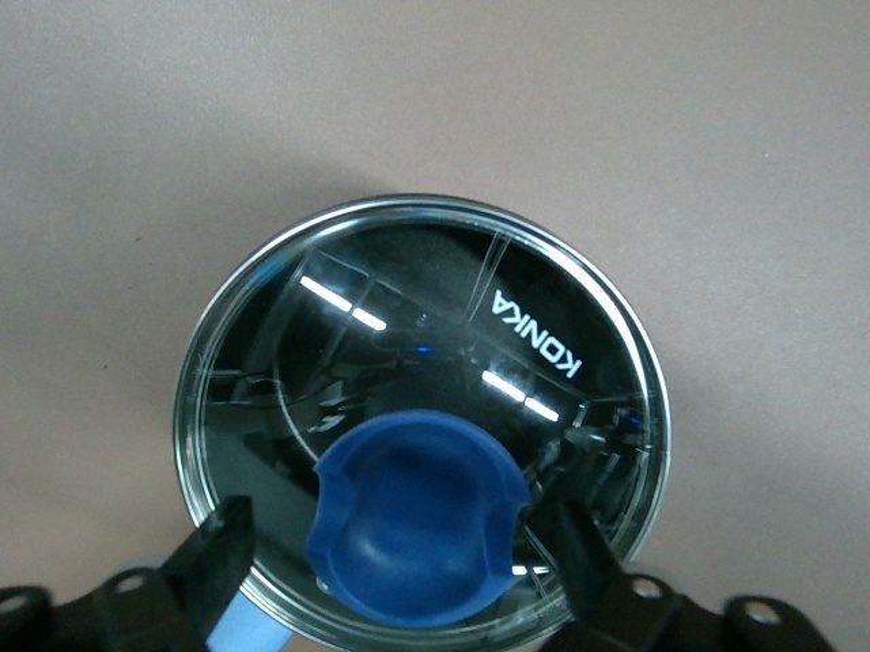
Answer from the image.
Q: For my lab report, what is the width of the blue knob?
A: approx. 5.7cm
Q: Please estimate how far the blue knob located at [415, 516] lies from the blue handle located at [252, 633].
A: approx. 10.4cm
